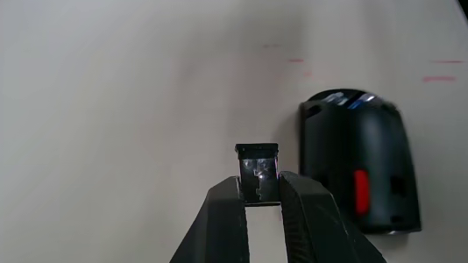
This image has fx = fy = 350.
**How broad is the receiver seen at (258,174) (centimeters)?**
About 1.1 centimeters, judging by the image.

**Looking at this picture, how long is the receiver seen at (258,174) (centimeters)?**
1.8 centimeters.

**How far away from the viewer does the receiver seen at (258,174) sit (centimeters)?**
Roughly 10.1 centimeters from the viewpoint.

